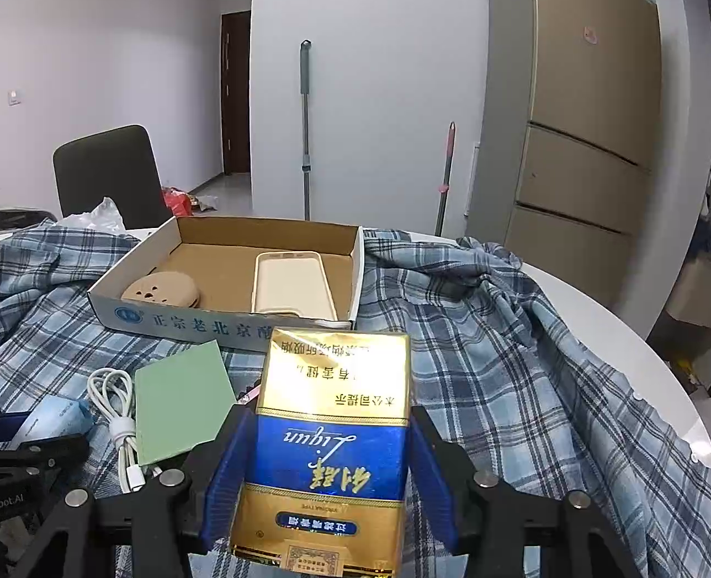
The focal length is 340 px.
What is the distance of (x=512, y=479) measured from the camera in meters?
0.173

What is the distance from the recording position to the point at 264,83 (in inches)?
46.43

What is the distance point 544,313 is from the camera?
0.836 ft

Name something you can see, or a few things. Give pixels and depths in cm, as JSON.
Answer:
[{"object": "wipes pack", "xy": [61, 412], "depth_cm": 14.3}, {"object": "dark chair", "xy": [105, 178], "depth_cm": 83.6}]

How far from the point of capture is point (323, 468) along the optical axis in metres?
0.096

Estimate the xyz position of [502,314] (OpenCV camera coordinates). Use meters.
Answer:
(0.125, 0.019, 0.269)

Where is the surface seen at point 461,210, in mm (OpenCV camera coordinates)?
(471, -352, 1429)

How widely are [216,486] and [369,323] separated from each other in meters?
0.229

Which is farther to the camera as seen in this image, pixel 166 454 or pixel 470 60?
pixel 470 60

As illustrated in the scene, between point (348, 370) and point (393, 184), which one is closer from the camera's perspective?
point (348, 370)

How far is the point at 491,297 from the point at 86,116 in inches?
96.66

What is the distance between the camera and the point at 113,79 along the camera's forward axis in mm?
1601

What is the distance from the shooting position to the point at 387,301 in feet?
1.061

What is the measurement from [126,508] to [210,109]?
4134 millimetres

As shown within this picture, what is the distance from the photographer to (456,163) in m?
1.326

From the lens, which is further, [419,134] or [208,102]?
[208,102]

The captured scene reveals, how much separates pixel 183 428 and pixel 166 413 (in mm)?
19

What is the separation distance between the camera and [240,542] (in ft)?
0.267
